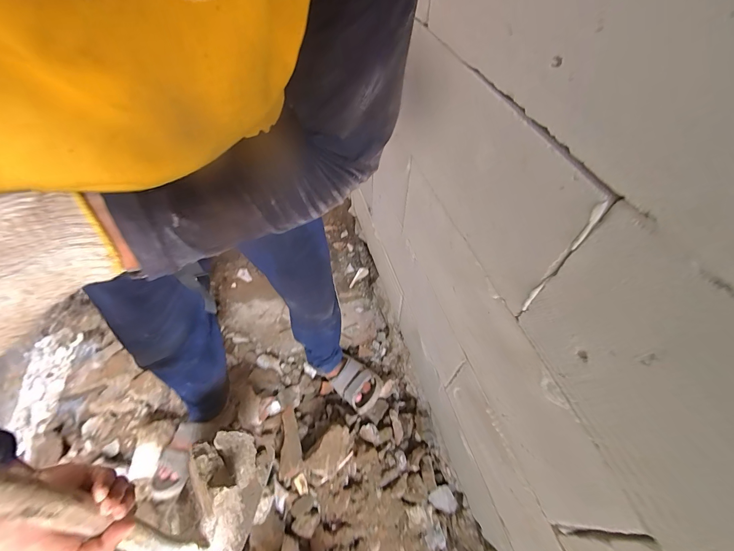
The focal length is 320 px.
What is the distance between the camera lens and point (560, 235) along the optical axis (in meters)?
0.304

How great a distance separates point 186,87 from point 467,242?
394 mm

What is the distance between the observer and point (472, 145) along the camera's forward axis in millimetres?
408

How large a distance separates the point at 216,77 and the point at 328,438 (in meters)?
0.835

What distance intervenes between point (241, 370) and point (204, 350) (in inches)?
12.19

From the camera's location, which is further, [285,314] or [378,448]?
[285,314]

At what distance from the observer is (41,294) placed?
0.174m

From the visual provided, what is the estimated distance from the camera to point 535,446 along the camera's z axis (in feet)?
1.429

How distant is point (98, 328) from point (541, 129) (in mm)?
1484

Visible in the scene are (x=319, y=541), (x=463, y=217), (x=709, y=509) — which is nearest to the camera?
(x=709, y=509)

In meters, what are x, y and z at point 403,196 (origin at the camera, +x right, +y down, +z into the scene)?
(0.081, -0.173, 0.695)

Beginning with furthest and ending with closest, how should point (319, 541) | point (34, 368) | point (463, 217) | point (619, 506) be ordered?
point (34, 368) → point (319, 541) → point (463, 217) → point (619, 506)

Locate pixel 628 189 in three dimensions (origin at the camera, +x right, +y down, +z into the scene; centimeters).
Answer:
(19.1, -6.3, 23.2)

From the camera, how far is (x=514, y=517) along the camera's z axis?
1.769 ft

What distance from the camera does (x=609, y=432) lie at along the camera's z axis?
0.308m

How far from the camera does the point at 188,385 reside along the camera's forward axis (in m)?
0.751

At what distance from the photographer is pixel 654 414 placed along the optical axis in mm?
259

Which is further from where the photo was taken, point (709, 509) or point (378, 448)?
point (378, 448)

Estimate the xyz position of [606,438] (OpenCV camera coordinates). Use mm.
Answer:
(235, 160, 312)

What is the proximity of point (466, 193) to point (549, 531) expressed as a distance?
49.1cm

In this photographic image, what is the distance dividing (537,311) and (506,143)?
19.1 centimetres

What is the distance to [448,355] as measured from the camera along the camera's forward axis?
26.44 inches

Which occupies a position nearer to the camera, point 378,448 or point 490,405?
point 490,405
